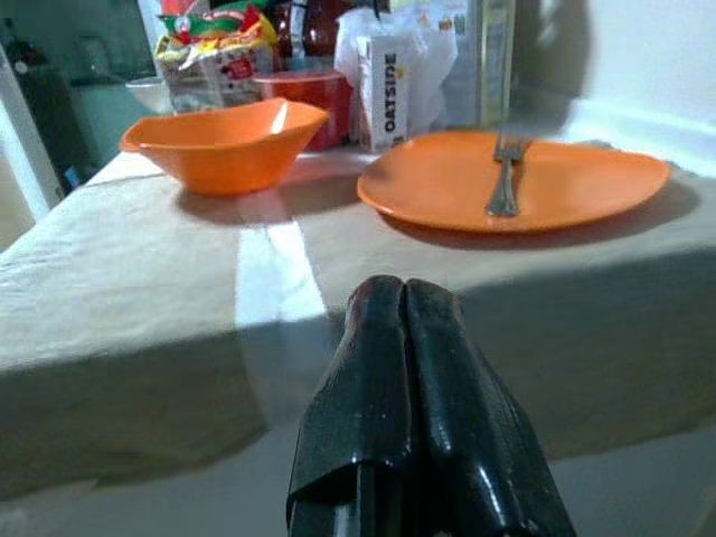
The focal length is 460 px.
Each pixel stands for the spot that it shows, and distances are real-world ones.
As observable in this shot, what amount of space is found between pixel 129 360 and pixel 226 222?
15.5 centimetres

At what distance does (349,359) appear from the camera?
0.068 metres

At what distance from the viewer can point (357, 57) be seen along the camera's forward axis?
0.469 m

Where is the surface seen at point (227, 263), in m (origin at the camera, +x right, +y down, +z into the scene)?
(-0.086, -0.003, 0.288)

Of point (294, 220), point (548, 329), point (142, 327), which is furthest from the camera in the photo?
point (294, 220)

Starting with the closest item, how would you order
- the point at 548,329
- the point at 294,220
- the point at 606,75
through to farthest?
the point at 548,329 → the point at 294,220 → the point at 606,75

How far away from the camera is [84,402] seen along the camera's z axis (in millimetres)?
225

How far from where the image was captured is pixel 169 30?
24.46 inches

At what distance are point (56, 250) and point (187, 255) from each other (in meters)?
0.106

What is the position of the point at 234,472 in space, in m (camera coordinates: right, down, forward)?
(-0.081, 0.129, 0.284)

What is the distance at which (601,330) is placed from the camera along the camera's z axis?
278 mm

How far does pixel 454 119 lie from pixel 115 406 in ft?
1.582

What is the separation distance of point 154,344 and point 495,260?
0.189 meters

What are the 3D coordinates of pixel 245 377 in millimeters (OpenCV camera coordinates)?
(-62, 59, 241)

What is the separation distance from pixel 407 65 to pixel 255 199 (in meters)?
0.225

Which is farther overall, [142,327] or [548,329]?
[548,329]

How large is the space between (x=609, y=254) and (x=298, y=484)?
255 millimetres

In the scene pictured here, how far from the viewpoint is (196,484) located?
278 mm

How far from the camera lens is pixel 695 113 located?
1.272ft

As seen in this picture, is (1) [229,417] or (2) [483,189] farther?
(2) [483,189]

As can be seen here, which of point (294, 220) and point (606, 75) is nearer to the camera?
point (294, 220)

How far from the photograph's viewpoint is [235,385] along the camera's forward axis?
0.793 ft

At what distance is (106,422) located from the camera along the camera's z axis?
23.5 cm
